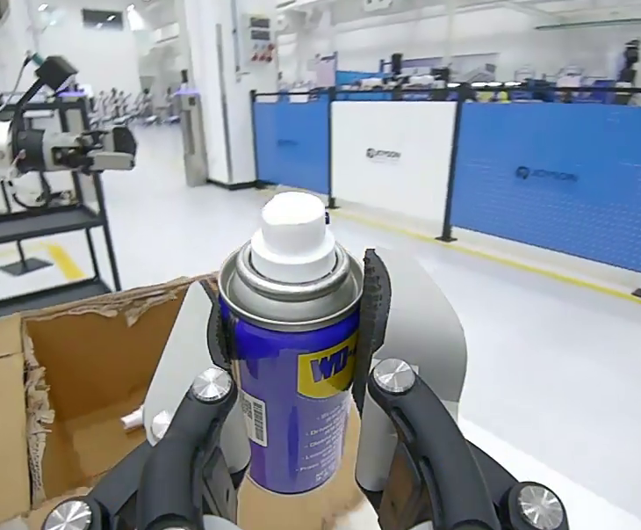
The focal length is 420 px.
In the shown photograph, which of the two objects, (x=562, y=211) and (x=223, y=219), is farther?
(x=223, y=219)

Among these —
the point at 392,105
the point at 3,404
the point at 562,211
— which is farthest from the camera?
the point at 392,105

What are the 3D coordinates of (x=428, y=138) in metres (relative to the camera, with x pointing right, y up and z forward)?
(0.810, 0.987, 3.464)

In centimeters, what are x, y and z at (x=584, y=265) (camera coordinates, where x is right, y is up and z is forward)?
(178.5, -2.1, 288.8)

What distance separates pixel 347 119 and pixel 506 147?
157.3 centimetres

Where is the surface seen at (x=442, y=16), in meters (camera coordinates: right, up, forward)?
(1.650, 3.512, 6.127)

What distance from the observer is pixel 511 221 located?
3088mm

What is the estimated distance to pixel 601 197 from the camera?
259.2 cm

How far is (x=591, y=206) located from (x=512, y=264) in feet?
2.06

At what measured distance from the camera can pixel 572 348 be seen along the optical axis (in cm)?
194.6

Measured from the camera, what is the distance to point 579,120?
2.60 meters

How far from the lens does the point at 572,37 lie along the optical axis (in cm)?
516.7

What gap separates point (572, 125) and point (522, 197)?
56.0 centimetres

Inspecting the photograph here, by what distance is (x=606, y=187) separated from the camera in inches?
100.49

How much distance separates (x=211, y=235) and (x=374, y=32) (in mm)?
5078

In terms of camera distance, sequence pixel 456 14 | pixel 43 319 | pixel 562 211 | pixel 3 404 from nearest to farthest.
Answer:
1. pixel 3 404
2. pixel 43 319
3. pixel 562 211
4. pixel 456 14

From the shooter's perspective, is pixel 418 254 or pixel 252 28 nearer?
pixel 418 254

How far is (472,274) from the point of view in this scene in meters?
2.80

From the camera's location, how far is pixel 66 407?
55.1cm

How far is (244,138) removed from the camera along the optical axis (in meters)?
4.97

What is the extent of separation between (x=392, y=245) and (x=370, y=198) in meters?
0.87

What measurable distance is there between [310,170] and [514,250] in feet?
7.38

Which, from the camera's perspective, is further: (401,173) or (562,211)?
(401,173)
